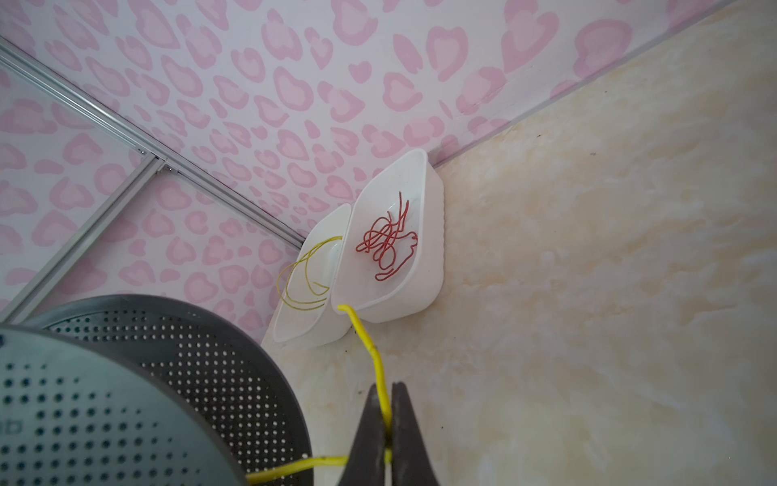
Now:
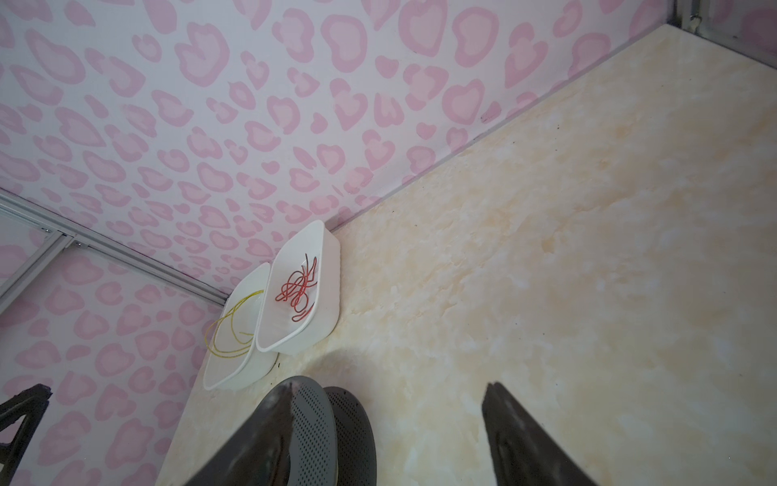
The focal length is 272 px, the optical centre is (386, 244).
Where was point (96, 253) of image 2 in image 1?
[186, 180]
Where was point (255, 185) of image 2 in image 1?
[339, 101]
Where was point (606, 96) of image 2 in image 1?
out of view
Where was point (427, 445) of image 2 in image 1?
out of view
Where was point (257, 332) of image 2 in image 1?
[333, 285]
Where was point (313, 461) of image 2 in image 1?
out of view
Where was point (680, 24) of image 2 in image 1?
out of view
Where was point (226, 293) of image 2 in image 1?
[303, 236]
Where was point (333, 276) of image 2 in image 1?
[437, 226]
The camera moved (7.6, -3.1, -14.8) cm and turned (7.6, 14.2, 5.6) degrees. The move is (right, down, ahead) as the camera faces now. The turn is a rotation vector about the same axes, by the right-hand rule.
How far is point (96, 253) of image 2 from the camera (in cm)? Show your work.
In image 1: (186, 180)
Lens distortion: small
Corrected for the turn = (186, 180) rotated by (-7.6, -14.2, -5.6) degrees = (57, 234)
Parallax in x = 57 − 96 = -39 px
Pixels from centre = 57 − 386 = -329 px
Depth = (focal length × move right − pixels from centre × move ahead) / parallax = (272 × 7.6 − (-329) × (-14.8)) / (-39) = (2067.2 − 4869.2) / (-39) = -2802 / (-39) = 71.8 cm
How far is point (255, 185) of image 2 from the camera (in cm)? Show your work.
In image 1: (339, 101)
Lens distortion: small, but non-square pixels can throw off triangulation
Estimated depth ≈ 60.6 cm
